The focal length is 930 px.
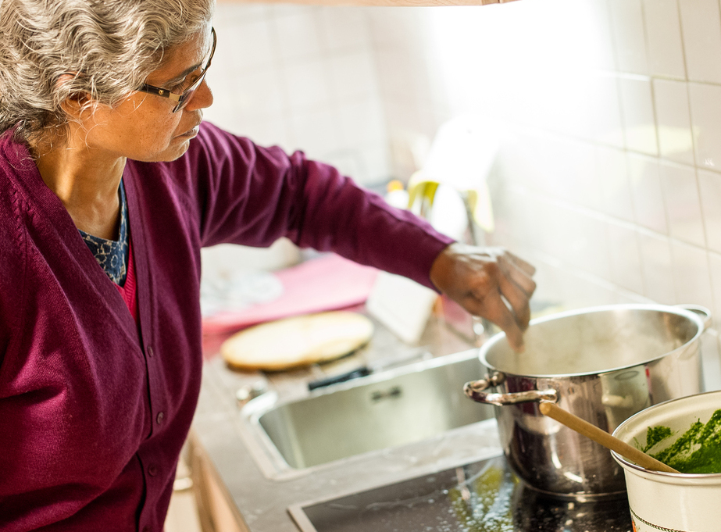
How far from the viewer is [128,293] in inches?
46.3

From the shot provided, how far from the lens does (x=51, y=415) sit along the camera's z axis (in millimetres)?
1015

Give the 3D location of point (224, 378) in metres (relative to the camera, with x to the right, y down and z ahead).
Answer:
(-0.27, 0.23, 1.88)

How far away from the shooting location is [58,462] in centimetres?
104

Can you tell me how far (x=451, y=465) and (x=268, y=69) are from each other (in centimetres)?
142

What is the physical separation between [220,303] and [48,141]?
4.15ft

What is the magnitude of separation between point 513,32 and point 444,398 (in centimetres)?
68

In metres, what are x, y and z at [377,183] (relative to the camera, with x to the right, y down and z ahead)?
(0.05, -0.22, 2.48)

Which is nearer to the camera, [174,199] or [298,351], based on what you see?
[174,199]

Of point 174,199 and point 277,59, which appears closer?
point 174,199

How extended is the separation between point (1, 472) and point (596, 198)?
924 millimetres

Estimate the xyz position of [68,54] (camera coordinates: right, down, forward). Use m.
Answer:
(-0.28, -0.21, 0.92)

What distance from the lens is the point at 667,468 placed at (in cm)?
89

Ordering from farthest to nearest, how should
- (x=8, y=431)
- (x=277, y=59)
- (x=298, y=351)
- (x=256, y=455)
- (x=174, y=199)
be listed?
(x=277, y=59)
(x=298, y=351)
(x=256, y=455)
(x=174, y=199)
(x=8, y=431)

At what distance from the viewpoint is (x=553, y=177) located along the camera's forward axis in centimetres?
157

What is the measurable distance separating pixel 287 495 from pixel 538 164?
0.71m

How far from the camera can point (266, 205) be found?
1.38 m

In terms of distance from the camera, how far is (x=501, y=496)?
3.97ft

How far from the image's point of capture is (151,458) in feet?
3.95

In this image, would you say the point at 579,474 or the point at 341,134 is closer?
the point at 579,474

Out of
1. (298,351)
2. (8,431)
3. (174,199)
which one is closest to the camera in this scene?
(8,431)

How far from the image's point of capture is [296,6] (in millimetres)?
2420

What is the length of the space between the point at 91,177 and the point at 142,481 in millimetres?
392
